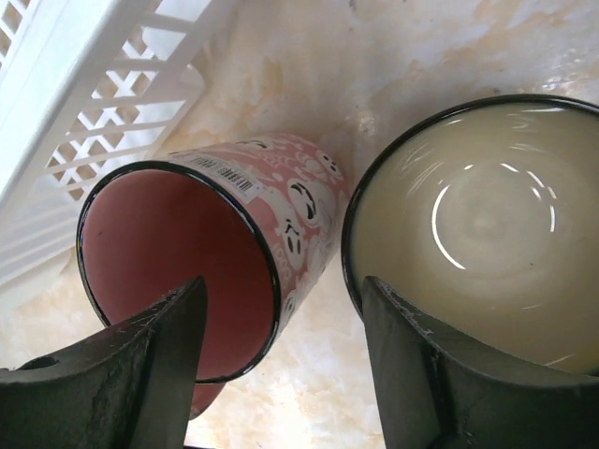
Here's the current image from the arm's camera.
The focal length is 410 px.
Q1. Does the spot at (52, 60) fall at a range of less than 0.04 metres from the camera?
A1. No.

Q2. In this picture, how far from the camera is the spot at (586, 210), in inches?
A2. 7.0 inches or so.

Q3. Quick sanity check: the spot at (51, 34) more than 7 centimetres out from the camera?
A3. Yes.

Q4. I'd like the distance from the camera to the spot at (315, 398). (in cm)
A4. 28.8 centimetres or so.

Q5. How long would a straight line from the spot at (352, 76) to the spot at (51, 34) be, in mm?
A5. approx 152 millimetres

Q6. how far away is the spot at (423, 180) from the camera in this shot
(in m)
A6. 0.197 metres.

